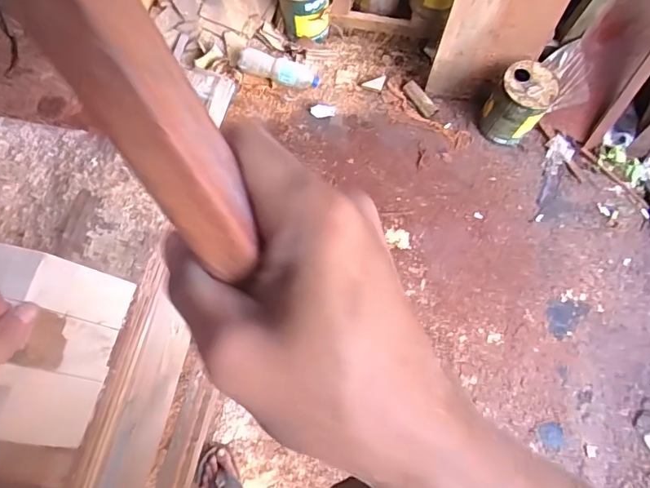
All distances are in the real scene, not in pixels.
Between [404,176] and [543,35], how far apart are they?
0.585 meters

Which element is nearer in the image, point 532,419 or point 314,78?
point 532,419

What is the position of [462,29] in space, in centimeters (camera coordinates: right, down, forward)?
(41.7, -64.9, 139.5)

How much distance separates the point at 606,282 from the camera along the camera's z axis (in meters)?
1.384

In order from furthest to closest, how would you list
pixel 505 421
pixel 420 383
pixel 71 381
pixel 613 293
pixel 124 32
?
1. pixel 613 293
2. pixel 505 421
3. pixel 71 381
4. pixel 420 383
5. pixel 124 32

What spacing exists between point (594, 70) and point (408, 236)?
2.699 ft

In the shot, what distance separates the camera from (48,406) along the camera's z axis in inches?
17.18

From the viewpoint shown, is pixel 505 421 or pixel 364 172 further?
pixel 364 172

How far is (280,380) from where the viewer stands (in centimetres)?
13.2

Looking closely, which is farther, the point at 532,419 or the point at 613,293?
the point at 613,293

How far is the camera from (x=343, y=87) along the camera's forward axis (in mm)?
1612

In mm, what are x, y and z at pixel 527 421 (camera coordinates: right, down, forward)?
(539, 474, 1237)

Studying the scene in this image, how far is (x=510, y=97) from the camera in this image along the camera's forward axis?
135.6 cm

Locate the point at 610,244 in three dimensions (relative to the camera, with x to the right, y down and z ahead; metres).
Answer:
(0.874, 0.001, 1.429)

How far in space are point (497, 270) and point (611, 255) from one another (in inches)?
13.96

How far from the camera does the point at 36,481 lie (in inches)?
17.19

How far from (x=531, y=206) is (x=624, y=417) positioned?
0.636 meters

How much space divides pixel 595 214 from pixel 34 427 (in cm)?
157.3

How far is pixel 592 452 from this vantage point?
1.217 metres

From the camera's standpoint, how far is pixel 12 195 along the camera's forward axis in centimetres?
56.0

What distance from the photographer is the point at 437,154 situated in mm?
1492

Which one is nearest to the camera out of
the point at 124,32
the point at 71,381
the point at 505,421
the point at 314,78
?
the point at 124,32

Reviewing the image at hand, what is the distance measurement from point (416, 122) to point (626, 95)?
64.6cm
